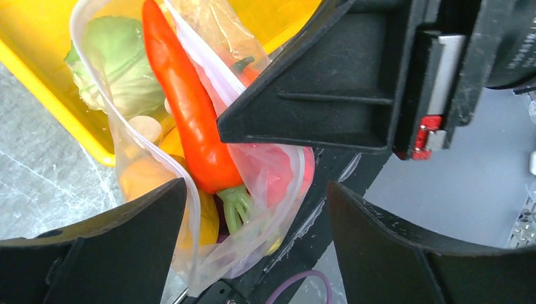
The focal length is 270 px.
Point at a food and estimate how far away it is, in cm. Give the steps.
Location: (211, 164)
Edge pixels: (176, 122), (212, 107)
Size in pixels = √((212 − 176)² + (122 − 107)²) = 39 px
Physical size ≈ 2.7 cm
Depth = focal length × physical size ÷ size in pixels = 270 × 2.7 ÷ 39 = 18.7 cm
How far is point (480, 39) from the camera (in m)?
0.09
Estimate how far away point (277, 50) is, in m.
0.40
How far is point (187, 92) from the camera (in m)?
0.18
